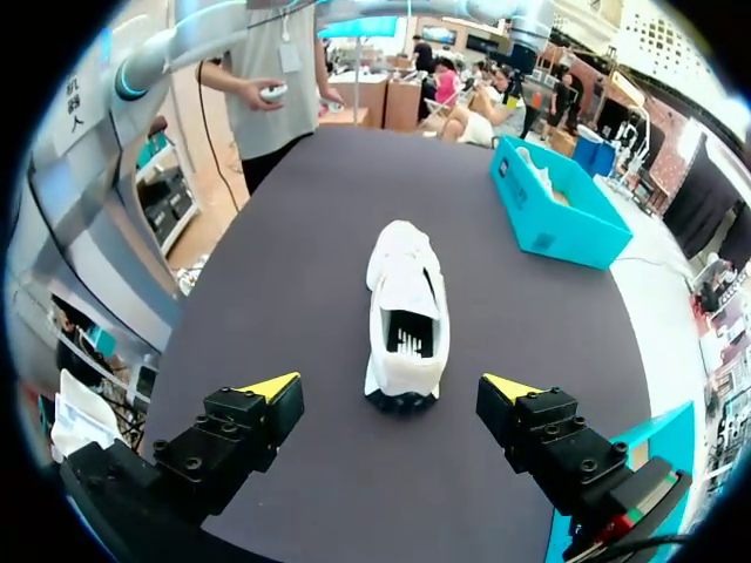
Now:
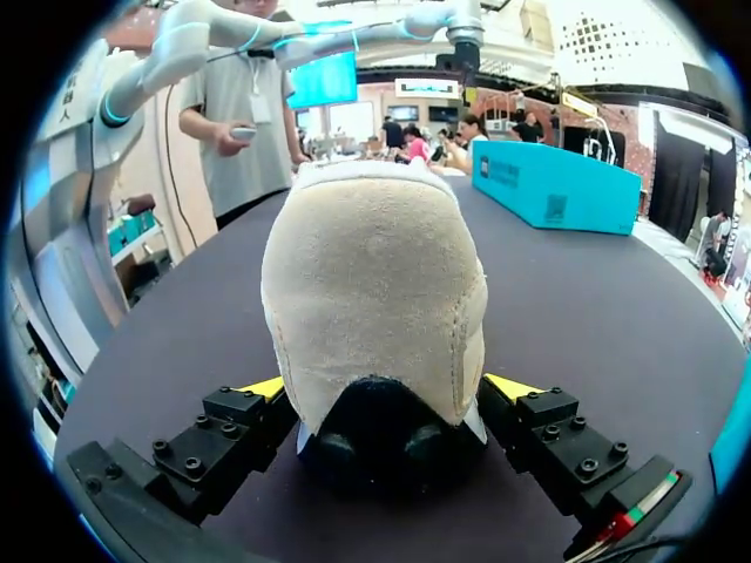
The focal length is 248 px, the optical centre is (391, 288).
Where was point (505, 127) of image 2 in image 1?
[544, 80]
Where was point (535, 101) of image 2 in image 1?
[584, 63]
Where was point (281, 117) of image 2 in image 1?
[311, 59]
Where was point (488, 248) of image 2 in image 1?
[477, 270]
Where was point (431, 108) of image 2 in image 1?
[470, 36]
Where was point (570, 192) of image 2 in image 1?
[560, 234]
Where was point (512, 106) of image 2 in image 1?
[557, 58]
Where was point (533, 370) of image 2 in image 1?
[468, 369]
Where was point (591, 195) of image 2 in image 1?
[578, 238]
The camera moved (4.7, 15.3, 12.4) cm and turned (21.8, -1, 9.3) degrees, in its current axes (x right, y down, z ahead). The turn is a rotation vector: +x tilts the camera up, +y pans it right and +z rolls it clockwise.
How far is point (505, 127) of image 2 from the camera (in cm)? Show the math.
Match in image 1: (544, 80)
Lens distortion: too large to triangulate
Estimated depth ≈ 398.1 cm
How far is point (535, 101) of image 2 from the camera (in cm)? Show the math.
Match in image 1: (584, 63)
Lens distortion: too large to triangulate
Estimated depth ≈ 389.6 cm
